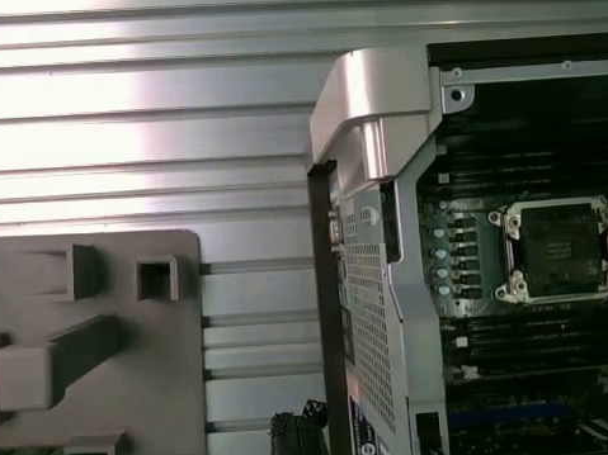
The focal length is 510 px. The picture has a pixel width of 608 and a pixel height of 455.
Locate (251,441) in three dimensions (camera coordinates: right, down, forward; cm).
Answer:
(-3.9, 16.2, 37.2)

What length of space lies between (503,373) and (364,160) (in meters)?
0.23

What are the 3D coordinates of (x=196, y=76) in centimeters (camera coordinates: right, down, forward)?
(-8.3, -11.5, 38.2)

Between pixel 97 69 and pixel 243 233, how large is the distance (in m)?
0.17

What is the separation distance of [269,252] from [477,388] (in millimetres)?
181

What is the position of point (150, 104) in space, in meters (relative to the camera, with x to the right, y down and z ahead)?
(-0.117, -0.094, 0.377)

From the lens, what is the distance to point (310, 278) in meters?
0.38

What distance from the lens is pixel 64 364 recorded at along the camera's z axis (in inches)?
9.74

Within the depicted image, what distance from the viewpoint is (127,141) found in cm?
37.5

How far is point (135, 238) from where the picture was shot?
1.203ft

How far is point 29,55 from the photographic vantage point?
371mm

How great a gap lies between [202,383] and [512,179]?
0.27 m

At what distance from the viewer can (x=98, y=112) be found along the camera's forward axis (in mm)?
374

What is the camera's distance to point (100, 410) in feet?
1.17

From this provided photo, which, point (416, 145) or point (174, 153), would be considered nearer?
point (416, 145)

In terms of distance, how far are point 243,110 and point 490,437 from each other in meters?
0.29

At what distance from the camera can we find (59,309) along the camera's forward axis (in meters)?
0.36

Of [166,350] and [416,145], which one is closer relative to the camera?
[416,145]

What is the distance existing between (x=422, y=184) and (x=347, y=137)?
0.14 meters

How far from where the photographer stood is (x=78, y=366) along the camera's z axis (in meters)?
0.28

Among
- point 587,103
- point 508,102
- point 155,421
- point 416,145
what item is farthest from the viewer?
point 155,421

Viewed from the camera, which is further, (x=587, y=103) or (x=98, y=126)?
(x=98, y=126)

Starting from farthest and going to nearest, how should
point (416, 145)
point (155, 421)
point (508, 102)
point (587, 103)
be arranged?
point (155, 421), point (587, 103), point (508, 102), point (416, 145)
